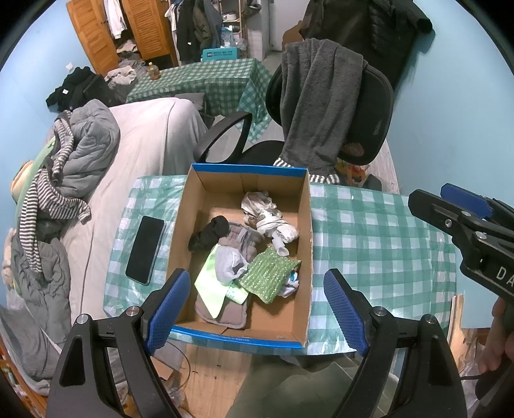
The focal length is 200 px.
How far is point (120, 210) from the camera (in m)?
0.737
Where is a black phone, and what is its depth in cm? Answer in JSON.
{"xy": [145, 249], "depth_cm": 40.6}
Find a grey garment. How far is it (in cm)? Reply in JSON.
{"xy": [318, 103], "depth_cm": 55.3}
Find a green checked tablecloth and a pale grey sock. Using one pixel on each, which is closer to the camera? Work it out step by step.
Green checked tablecloth: pixel (379, 244), depth ≈ 39.8 cm
Pale grey sock: pixel (230, 265), depth ≈ 31.5 cm
Depths: 31.5 < 39.8
Closer: pale grey sock
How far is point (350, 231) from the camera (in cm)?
41.3
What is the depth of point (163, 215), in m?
0.441
